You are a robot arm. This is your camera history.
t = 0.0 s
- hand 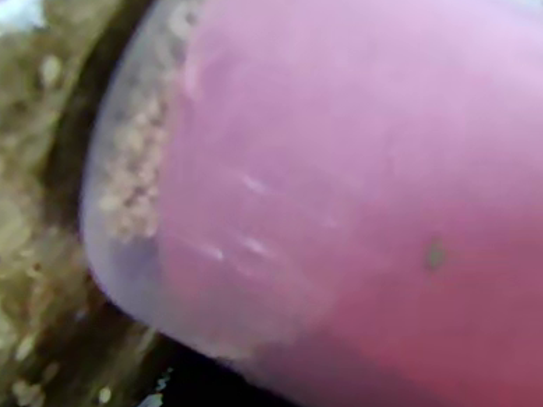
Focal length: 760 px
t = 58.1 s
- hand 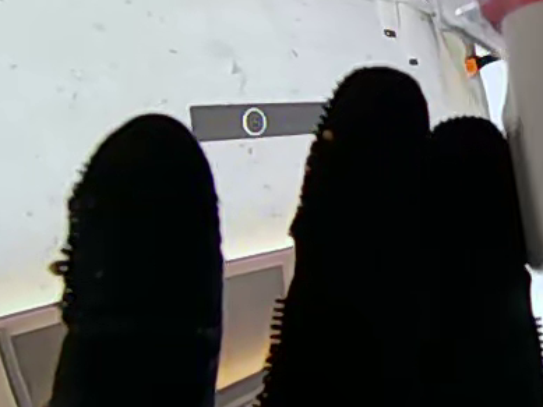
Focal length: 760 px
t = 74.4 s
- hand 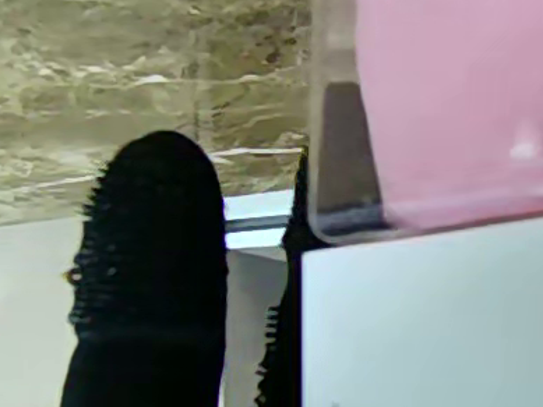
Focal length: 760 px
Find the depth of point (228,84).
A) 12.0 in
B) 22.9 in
A
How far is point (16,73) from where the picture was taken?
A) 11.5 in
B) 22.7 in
A
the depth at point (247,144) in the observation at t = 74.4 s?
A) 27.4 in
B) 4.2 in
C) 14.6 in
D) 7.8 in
C
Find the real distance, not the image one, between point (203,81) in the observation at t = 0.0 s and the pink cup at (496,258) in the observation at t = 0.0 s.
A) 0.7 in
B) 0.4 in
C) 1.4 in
C
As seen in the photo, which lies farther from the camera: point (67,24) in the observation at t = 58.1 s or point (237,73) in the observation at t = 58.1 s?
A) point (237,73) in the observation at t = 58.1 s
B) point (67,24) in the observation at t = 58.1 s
A
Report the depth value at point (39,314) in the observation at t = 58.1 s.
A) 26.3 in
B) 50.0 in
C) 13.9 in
A
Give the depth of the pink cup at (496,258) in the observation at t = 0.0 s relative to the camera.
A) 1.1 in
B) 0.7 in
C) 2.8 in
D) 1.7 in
C
